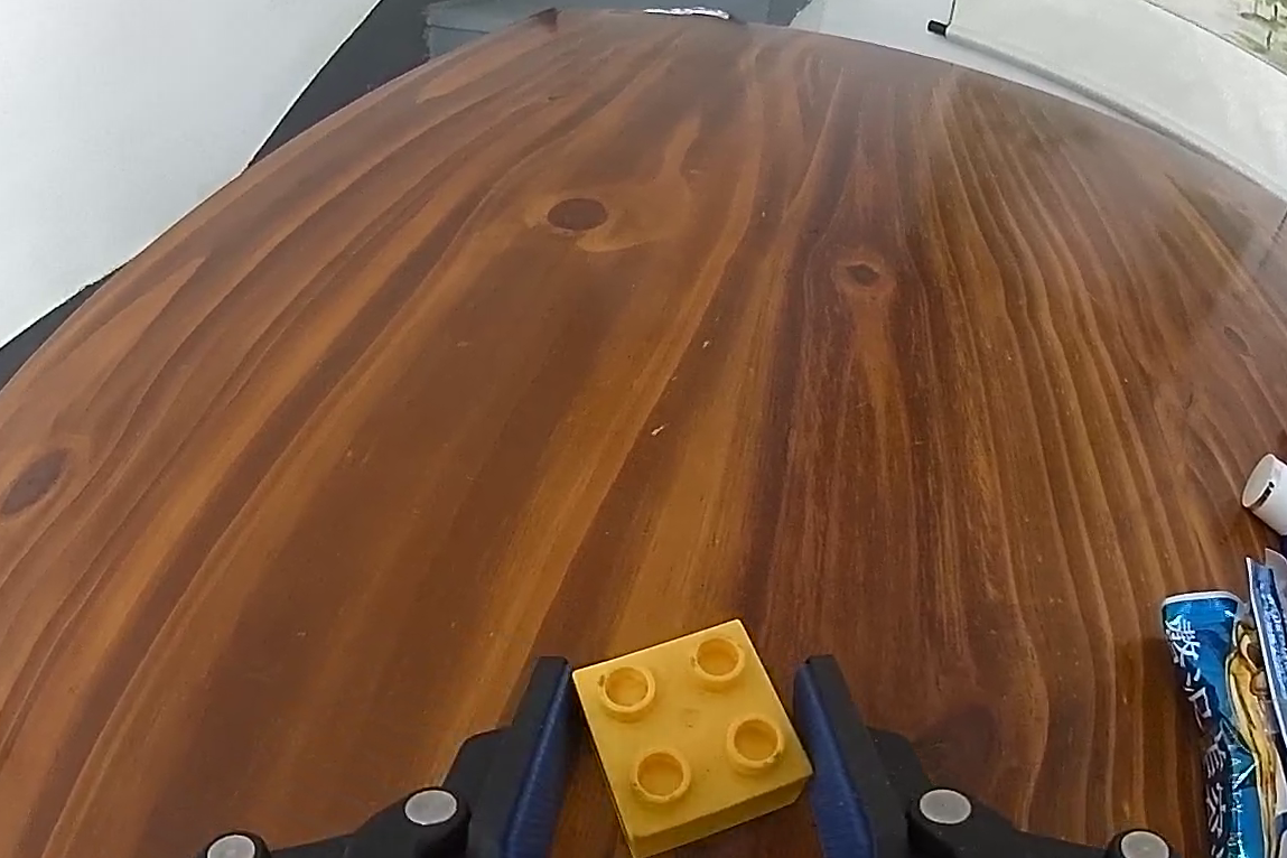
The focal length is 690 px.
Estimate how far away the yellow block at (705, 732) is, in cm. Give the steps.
Real span ≈ 3.0 cm
Opposite edges: (602, 767), (783, 707)
Span in the image = √((783 − 602)² + (767 − 707)²) = 191 px
Depth = focal length × real span / span in the image = 690 × 3.0 / 191 = 10.8 cm
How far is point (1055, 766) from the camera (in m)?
0.121
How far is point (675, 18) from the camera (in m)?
0.527
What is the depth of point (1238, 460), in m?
0.188
